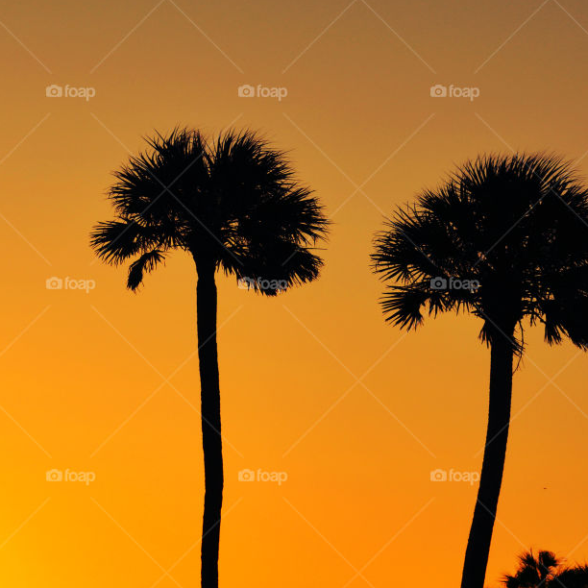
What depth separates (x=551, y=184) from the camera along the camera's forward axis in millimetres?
28684

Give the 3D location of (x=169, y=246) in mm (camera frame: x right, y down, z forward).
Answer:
(-3442, -1315, 30697)

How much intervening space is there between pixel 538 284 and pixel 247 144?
880 centimetres

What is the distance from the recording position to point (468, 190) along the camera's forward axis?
29253 mm

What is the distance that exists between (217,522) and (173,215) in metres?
8.29

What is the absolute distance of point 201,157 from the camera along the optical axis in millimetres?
30721

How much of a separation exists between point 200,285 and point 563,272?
9319mm

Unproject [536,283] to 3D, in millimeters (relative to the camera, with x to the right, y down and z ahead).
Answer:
(6096, -258, 28336)

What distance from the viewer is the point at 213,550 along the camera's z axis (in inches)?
1081

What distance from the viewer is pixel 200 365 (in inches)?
1136

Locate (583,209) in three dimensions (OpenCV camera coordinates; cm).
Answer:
(732, -213, 2848)

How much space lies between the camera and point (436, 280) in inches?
1144

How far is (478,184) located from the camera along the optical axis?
29.2m

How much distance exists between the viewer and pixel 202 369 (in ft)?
94.6

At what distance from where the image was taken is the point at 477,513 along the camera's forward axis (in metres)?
26.7

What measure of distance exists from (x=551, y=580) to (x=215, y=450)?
10.5 meters
